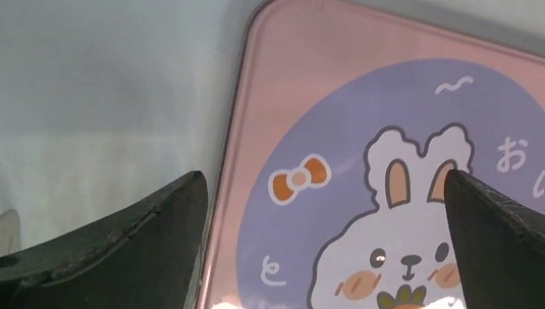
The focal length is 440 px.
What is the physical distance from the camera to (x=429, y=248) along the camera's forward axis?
0.677ft

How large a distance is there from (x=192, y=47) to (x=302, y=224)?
86mm

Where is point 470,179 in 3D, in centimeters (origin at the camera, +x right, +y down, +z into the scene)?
(5.9, 0.8, 12.6)

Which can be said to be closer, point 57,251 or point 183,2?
point 57,251

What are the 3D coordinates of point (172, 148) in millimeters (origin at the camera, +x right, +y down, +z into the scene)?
(-37, -3, 172)

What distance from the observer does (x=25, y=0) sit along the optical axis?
149 millimetres

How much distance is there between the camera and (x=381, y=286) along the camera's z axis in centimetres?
20.6

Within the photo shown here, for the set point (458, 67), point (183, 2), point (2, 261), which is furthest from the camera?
point (458, 67)

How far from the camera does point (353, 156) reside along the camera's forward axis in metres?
0.185

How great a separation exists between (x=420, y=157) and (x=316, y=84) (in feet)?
0.197

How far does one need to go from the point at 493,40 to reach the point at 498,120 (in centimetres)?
3.8

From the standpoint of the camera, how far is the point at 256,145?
175mm

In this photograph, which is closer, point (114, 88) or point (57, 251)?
point (57, 251)

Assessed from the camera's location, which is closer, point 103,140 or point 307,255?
point 103,140

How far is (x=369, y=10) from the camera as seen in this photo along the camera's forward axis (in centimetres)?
16.5

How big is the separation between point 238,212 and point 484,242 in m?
0.100

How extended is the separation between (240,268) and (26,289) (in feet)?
0.421

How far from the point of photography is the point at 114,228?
0.099 m

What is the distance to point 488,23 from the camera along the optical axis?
178mm

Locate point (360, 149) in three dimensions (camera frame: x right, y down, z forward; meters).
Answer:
(0.038, -0.002, 0.185)

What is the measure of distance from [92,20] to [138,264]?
0.301 ft

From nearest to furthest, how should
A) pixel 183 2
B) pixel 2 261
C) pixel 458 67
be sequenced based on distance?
pixel 2 261 → pixel 183 2 → pixel 458 67

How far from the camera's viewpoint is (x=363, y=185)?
0.190 m
